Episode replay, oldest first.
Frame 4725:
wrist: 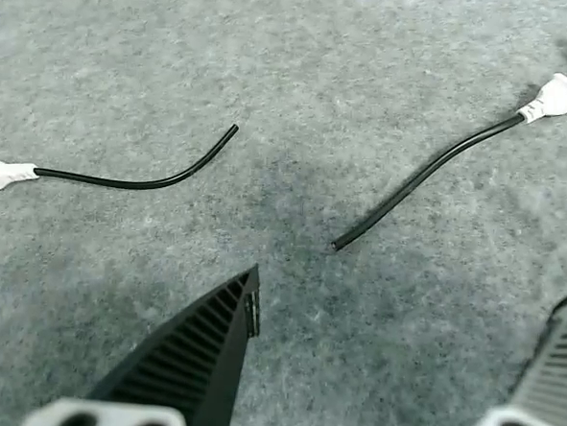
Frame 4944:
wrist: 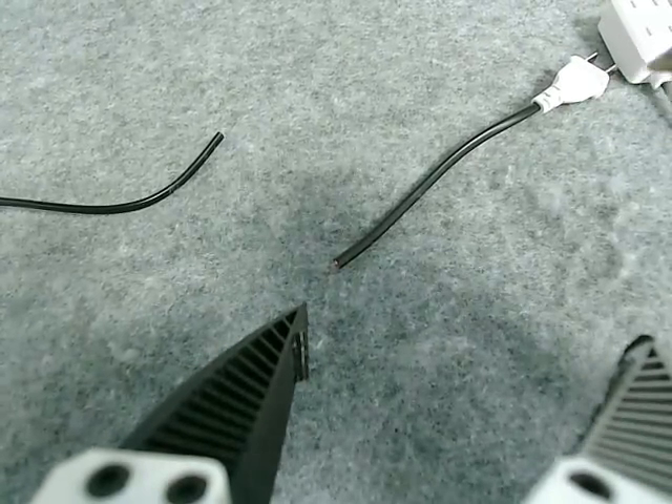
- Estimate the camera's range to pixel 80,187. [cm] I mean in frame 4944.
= 24.0
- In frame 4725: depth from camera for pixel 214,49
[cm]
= 30.3
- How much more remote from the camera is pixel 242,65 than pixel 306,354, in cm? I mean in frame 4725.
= 10.1
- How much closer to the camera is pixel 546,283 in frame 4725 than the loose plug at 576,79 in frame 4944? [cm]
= 4.0
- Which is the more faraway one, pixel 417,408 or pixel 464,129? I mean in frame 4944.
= pixel 464,129
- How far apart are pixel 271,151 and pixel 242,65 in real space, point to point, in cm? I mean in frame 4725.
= 7.7
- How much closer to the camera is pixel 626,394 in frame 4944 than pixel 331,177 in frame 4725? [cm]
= 14.9
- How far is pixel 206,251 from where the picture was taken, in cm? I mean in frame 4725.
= 22.0
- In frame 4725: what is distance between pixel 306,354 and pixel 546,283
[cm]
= 11.4
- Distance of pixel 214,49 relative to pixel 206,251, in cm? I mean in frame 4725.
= 15.7
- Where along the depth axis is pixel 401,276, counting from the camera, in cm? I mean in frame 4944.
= 20.4
